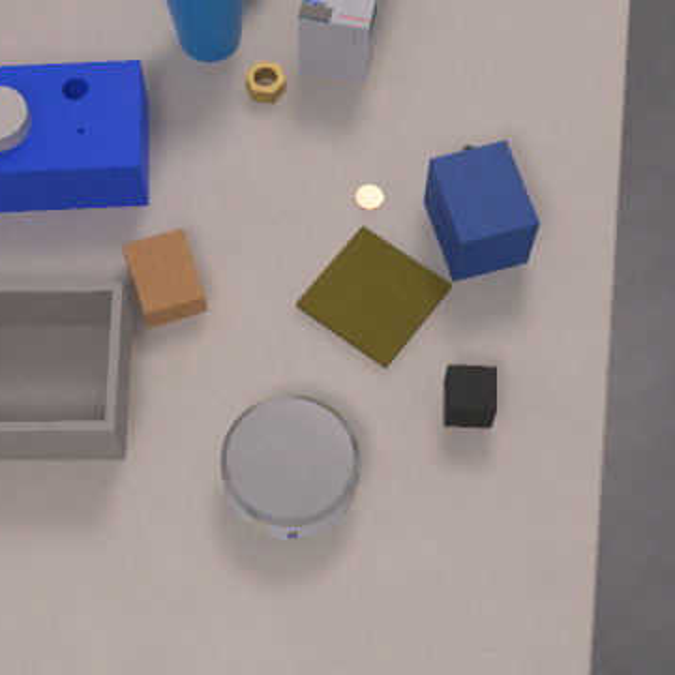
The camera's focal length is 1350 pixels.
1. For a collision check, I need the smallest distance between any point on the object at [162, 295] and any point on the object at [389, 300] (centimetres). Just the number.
5.9
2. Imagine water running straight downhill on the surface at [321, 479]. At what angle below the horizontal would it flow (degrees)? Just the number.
0
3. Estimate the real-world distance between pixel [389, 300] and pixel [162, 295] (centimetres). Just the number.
15.0
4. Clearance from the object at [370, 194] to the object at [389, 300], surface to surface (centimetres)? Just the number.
1.5
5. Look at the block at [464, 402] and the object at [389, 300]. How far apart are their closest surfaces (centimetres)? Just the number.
3.5
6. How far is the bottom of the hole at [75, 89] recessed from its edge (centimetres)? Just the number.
1.5
